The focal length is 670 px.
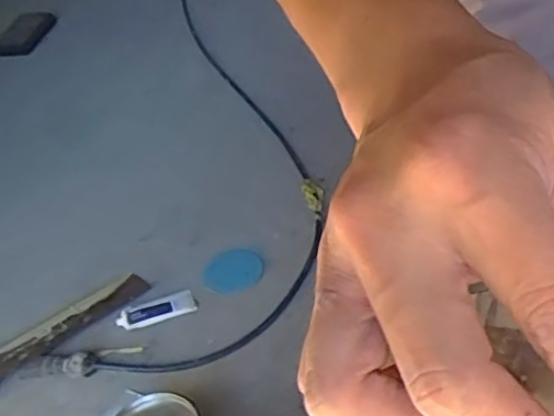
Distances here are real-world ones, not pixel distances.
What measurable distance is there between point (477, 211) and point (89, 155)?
168.4 centimetres

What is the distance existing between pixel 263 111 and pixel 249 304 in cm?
65.0

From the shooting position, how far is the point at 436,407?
0.14m

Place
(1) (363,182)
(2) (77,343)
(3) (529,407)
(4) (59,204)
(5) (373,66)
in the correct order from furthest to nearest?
(4) (59,204)
(2) (77,343)
(5) (373,66)
(1) (363,182)
(3) (529,407)

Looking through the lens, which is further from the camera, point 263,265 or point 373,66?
point 263,265

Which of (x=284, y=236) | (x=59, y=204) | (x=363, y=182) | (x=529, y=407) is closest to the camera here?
(x=529, y=407)

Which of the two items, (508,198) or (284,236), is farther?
(284,236)

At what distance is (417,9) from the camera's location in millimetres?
230

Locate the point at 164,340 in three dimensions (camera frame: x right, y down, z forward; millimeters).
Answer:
(-194, 230, 1178)

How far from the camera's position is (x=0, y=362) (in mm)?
1163

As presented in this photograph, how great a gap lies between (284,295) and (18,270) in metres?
0.55

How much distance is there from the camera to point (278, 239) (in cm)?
134.4

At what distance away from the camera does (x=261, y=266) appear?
1282 mm

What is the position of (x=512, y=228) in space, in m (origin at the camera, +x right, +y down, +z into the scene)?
(0.052, 0.005, 0.146)

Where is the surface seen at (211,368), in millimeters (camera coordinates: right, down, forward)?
(-108, 266, 1123)

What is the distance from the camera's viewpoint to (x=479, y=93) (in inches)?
6.55

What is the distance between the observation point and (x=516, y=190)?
14.8 centimetres

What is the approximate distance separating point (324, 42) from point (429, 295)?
150 mm

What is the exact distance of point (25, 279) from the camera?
1347mm

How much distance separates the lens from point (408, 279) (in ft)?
0.51

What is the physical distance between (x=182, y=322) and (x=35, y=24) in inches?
56.81

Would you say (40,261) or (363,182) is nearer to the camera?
(363,182)

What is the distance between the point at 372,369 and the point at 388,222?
0.120 feet
